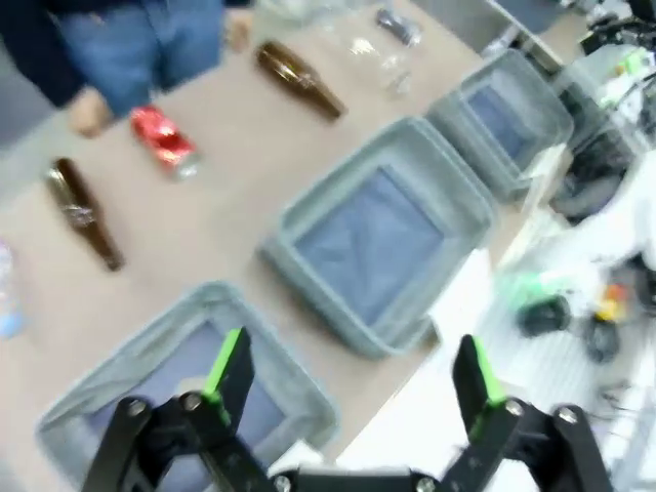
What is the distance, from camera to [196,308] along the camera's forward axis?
15.74 inches

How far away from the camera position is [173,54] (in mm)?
630

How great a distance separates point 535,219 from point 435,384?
496mm

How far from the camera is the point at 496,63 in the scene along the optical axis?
0.664m

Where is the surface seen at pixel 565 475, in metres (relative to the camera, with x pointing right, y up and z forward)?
(0.062, -0.058, 0.070)

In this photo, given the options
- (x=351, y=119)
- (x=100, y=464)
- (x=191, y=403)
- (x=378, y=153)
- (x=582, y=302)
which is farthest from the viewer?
(x=582, y=302)

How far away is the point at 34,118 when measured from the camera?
4.099 ft

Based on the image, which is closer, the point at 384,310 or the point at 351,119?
the point at 384,310

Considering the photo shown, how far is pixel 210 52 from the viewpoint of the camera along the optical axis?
680 mm

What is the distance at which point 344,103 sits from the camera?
0.627 metres

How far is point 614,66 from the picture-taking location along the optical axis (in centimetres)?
150.0

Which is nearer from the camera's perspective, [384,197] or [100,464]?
[100,464]

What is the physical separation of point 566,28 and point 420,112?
63.74 inches

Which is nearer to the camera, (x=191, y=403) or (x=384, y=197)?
(x=191, y=403)

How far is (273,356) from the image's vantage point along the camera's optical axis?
1.359ft

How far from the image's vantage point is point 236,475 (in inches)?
2.79

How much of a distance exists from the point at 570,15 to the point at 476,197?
6.710ft

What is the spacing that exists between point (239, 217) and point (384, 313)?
0.798 ft

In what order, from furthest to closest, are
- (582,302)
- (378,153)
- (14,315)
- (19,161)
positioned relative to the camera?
1. (19,161)
2. (582,302)
3. (378,153)
4. (14,315)

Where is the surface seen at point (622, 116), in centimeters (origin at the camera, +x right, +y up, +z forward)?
(136.5, 62.6, 125.0)

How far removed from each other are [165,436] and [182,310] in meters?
0.304

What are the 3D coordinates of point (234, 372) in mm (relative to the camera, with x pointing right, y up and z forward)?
(-31, -40, 116)
